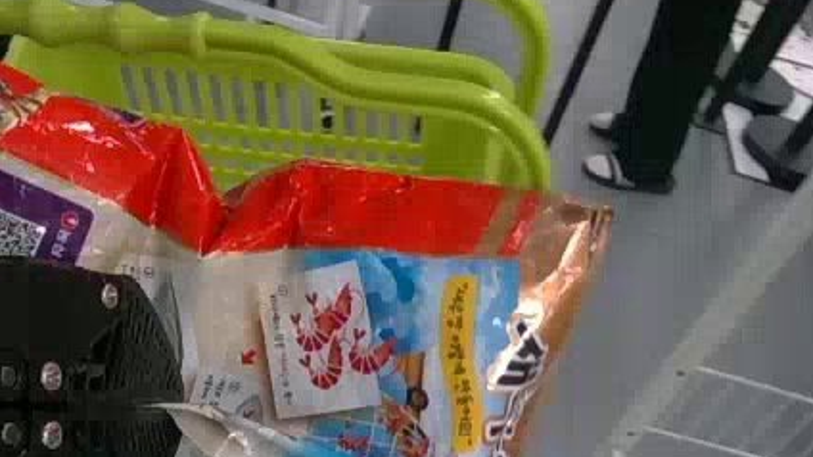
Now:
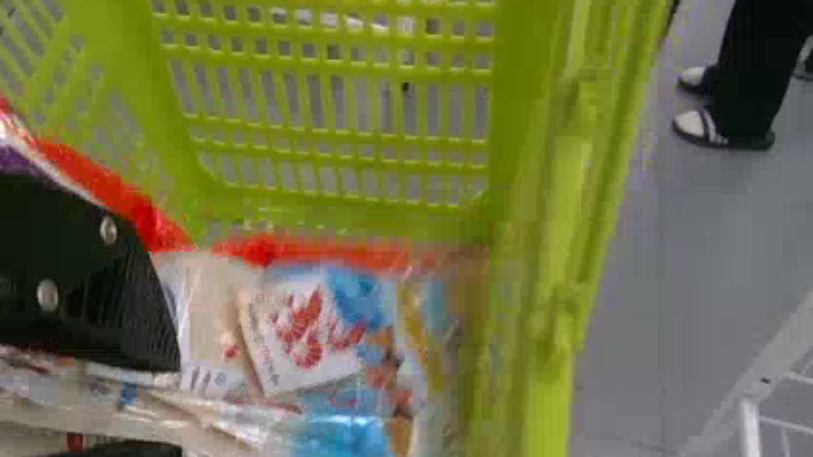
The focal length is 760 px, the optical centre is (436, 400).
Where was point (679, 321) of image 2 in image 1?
[584, 353]
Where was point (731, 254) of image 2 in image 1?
[633, 291]
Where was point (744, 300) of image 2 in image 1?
[644, 334]
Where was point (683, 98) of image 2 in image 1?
[593, 142]
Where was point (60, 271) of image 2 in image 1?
moved
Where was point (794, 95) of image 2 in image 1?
[693, 142]
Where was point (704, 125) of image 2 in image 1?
[611, 169]
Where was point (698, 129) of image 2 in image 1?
[606, 172]
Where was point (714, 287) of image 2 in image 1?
[616, 321]
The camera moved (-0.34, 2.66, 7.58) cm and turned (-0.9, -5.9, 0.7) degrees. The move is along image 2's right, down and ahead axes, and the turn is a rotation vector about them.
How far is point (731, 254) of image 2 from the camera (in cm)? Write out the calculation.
Same point in image 1: (633, 291)
Lens distortion: small
Without the rotation = (633, 291) rotated by (0.9, 5.9, -0.7) degrees = (718, 272)
Parallax in y = 272 - 254 = 18 px
Pixels from centre = 272 - 400 = -128 px
Depth = (focal length * move down - pixels from centre * move ahead) / parallax = (760 * 2.66 - (-128) * 7.58) / 18 = (2021.6 - (-970.24)) / 18 = 2991.84 / 18 = 166.2 cm
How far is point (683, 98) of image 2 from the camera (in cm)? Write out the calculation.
Same point in image 1: (593, 142)
Lens distortion: small
Without the rotation = (593, 142) rotated by (0.9, 5.9, -0.7) degrees = (674, 119)
Parallax in y = 119 - 98 = 21 px
Pixels from centre = 119 - 400 = -281 px
Depth = (focal length * move down - pixels from centre * move ahead) / parallax = (760 * 2.66 - (-281) * 7.58) / 21 = (2021.6 - (-2129.98)) / 21 = 4151.58 / 21 = 197.7 cm
